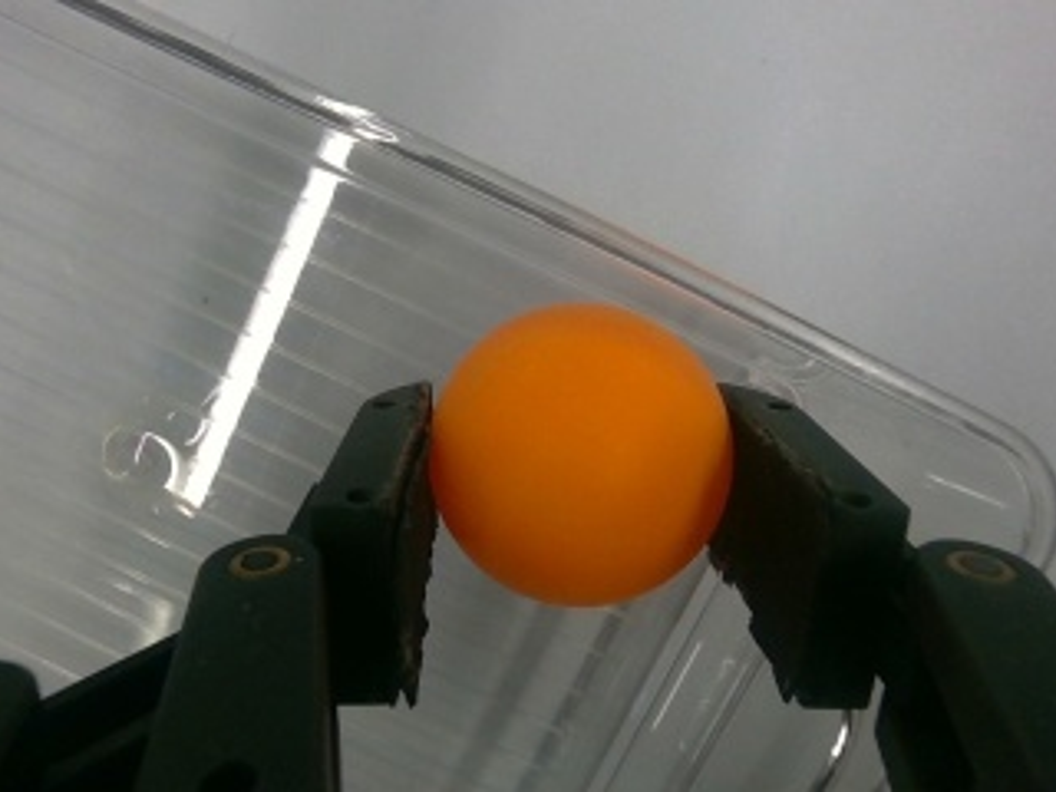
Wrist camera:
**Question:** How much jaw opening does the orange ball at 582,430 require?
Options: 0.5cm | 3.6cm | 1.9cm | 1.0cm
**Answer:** 3.6cm

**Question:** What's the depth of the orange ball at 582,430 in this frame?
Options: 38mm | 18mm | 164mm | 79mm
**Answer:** 79mm

